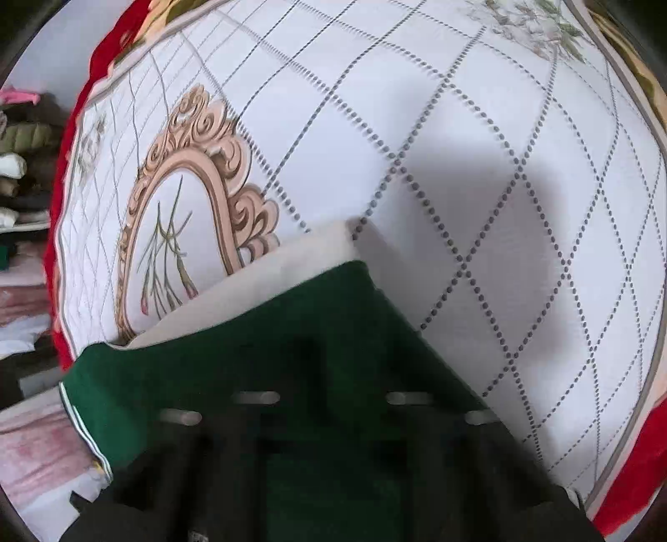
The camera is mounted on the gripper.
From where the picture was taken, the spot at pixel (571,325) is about 10.6 centimeters away.
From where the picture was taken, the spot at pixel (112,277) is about 24.5 centimeters away.
